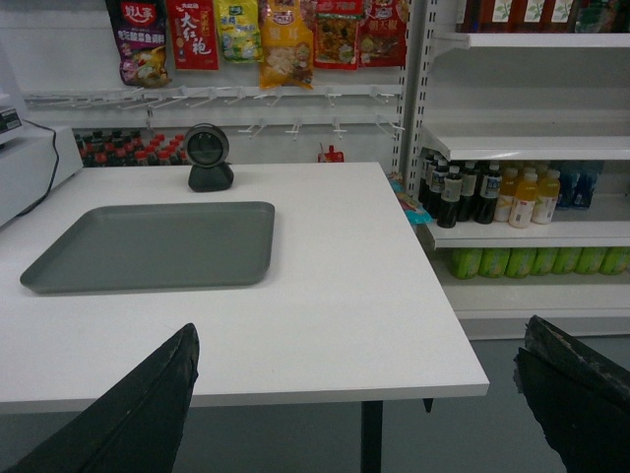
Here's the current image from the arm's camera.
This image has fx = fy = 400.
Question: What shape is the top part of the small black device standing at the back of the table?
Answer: Round

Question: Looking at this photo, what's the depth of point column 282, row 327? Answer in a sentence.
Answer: The depth of point column 282, row 327 is 0.48 m.

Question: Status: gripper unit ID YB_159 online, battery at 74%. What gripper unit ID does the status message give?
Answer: The gripper unit ID is YB_159.

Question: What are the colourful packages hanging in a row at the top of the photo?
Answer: Bags of packaged food

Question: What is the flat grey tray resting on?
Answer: A white table

